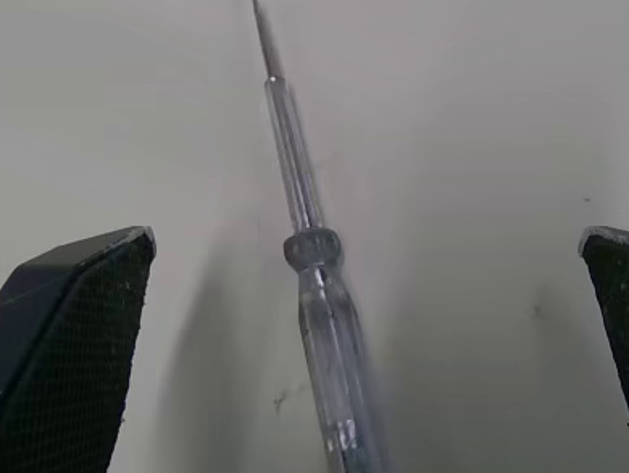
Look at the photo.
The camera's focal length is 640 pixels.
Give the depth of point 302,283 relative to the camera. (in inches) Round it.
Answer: Roughly 5 in.
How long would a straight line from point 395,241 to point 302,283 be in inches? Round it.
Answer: Roughly 1 in.
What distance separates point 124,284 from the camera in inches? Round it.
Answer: Roughly 4 in.
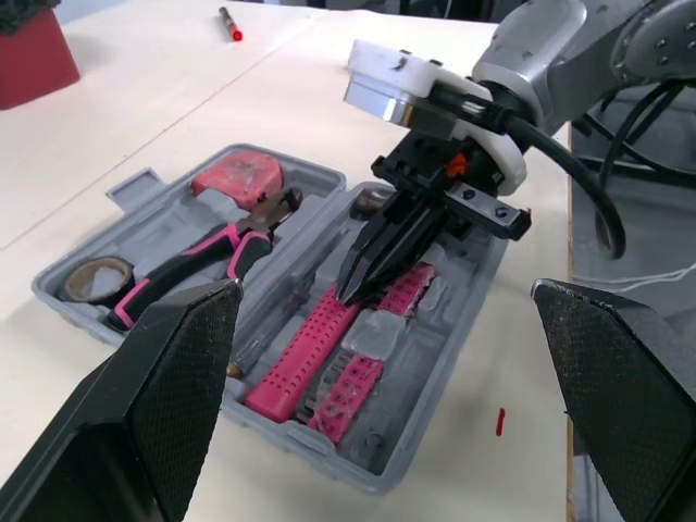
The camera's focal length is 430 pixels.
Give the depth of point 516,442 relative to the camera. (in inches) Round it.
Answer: Roughly 8 in.
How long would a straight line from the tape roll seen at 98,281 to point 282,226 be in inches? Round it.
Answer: Roughly 5 in.
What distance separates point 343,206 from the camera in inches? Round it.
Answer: Roughly 12 in.
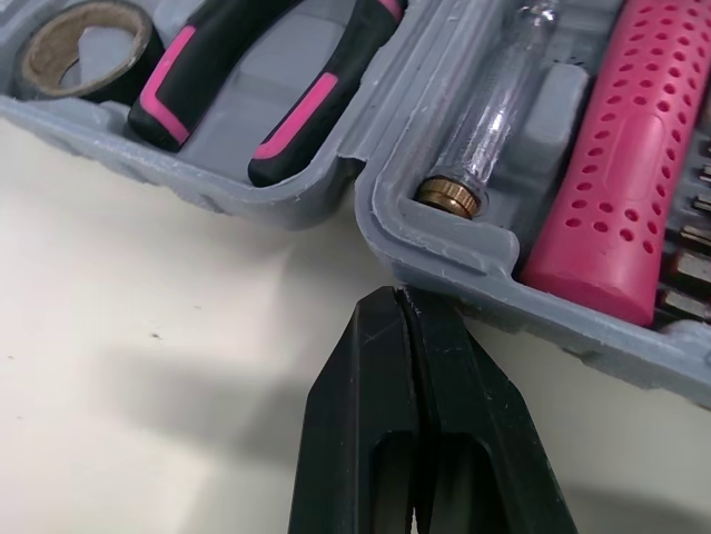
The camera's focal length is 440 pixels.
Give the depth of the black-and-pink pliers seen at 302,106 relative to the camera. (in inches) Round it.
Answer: Roughly 4 in.
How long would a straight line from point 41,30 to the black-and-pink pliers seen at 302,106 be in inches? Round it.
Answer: Roughly 3 in.
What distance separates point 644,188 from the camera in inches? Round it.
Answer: Roughly 3 in.
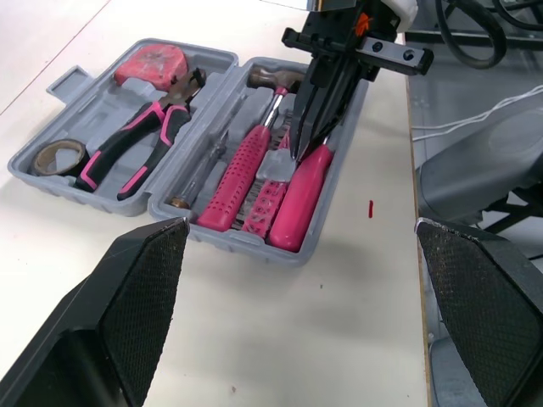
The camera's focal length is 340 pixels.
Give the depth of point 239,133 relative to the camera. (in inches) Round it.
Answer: Roughly 11 in.
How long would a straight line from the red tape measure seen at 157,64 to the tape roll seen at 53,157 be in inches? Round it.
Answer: Roughly 5 in.
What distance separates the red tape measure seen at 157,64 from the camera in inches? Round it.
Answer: Roughly 13 in.
